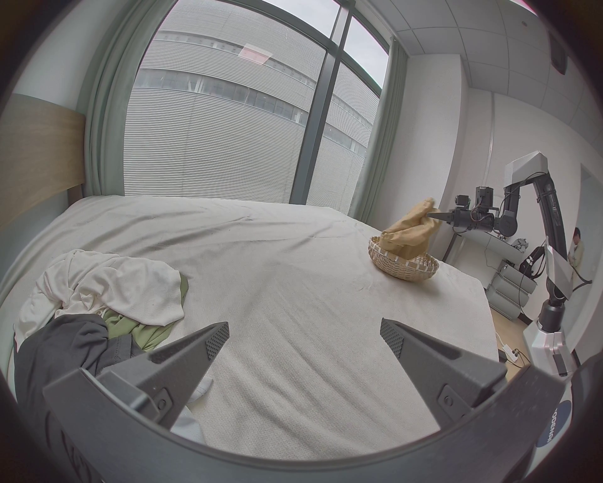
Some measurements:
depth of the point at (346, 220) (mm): 1244
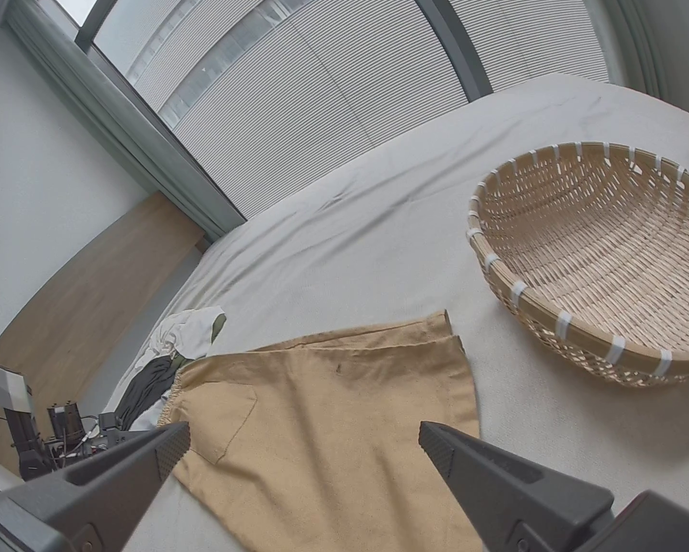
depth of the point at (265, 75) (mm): 954
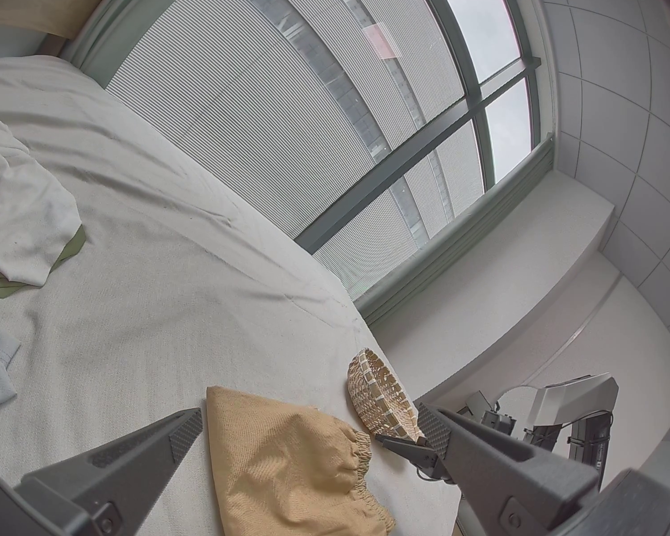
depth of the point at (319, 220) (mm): 1473
